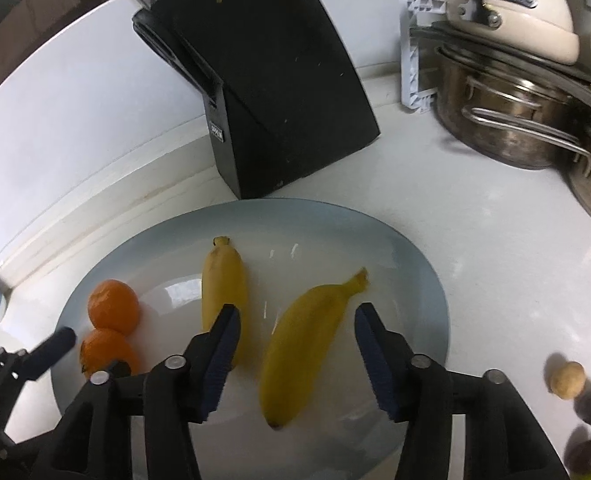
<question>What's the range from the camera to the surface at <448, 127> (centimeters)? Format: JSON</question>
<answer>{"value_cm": 27.8}</answer>
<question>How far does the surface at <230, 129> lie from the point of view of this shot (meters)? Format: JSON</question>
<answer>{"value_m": 0.195}</answer>
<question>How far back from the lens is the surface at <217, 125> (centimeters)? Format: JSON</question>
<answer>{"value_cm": 21.8}</answer>
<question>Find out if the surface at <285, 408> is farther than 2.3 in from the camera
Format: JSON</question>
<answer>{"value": true}</answer>
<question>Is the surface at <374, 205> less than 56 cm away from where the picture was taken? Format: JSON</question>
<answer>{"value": true}</answer>
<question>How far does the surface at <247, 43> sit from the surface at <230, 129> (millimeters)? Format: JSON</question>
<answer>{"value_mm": 69}</answer>
